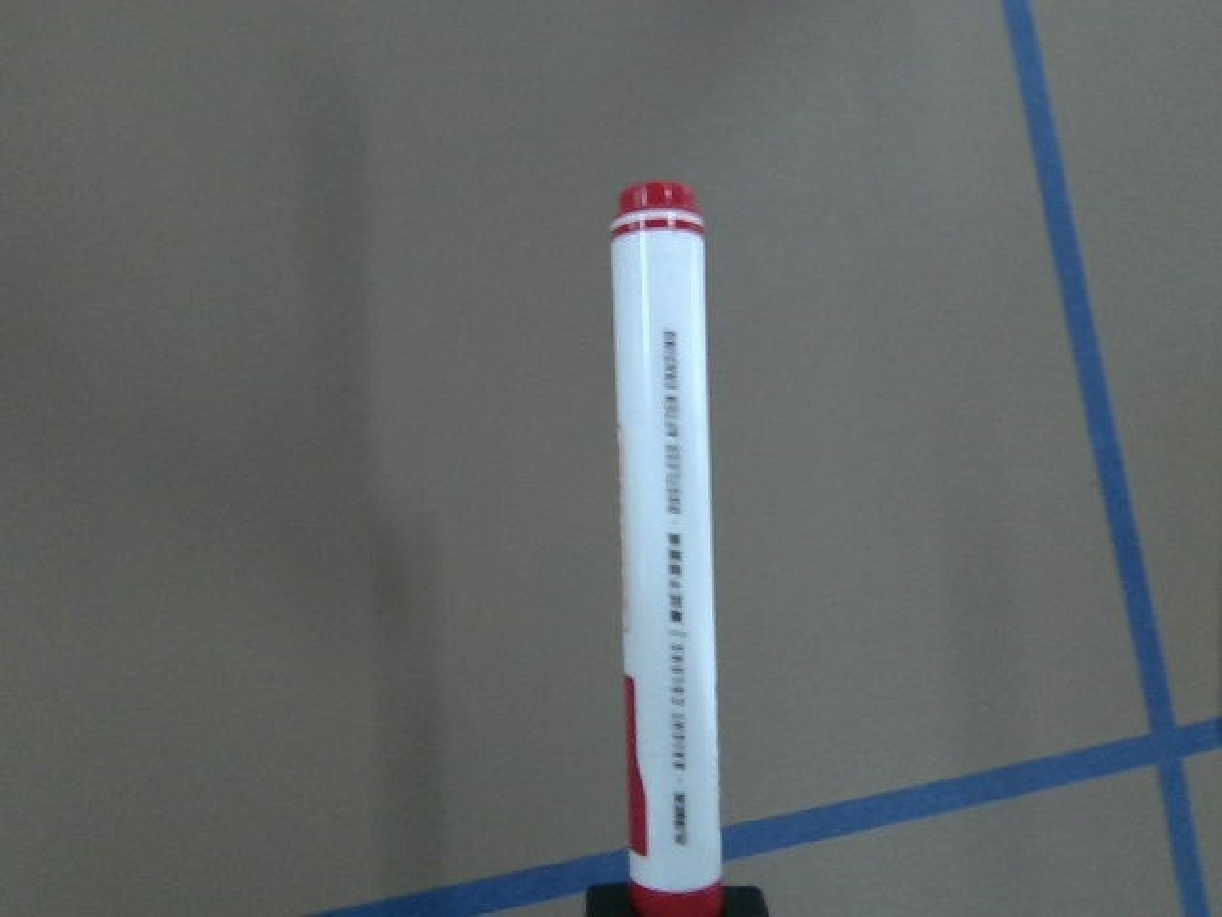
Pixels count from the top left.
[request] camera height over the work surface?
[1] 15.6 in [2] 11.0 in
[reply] [2]
